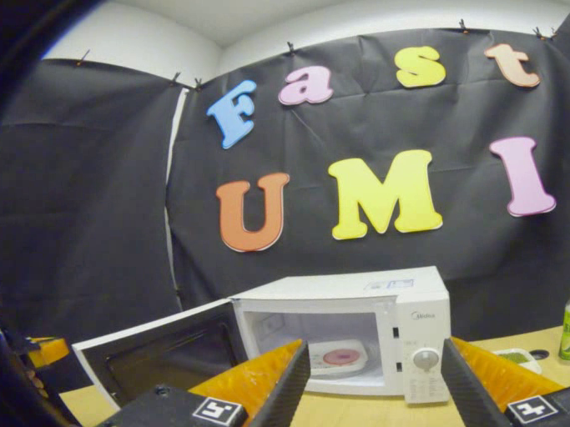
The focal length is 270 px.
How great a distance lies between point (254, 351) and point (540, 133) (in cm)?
117.8

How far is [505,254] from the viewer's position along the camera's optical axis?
0.61 m

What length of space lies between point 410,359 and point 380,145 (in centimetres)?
78.0

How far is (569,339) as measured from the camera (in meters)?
0.24

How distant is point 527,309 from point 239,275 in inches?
41.83

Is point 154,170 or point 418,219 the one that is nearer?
point 418,219

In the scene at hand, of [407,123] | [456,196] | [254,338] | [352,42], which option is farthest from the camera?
[352,42]

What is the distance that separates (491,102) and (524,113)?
0.14 metres

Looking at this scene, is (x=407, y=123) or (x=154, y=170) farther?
(x=154, y=170)

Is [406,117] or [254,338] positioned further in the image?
[406,117]

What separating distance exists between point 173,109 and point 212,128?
28.8cm

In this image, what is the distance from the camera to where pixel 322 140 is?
969 mm

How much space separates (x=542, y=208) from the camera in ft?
1.84

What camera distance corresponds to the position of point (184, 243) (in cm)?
112.7

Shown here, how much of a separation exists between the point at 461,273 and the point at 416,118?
0.64 m

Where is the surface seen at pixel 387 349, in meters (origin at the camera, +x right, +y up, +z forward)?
(0.165, -0.269, 0.383)

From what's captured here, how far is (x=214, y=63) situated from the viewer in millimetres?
1433

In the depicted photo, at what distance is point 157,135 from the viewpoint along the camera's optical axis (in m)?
1.15

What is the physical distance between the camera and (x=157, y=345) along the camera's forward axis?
1.154ft

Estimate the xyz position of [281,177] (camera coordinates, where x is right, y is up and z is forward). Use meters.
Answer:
(-0.017, 0.156, 1.012)

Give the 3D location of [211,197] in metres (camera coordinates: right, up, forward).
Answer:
(-0.321, 0.082, 1.126)

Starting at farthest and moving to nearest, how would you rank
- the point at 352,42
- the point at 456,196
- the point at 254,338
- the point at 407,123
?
the point at 352,42 → the point at 407,123 → the point at 456,196 → the point at 254,338

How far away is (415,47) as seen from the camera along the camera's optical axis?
854mm
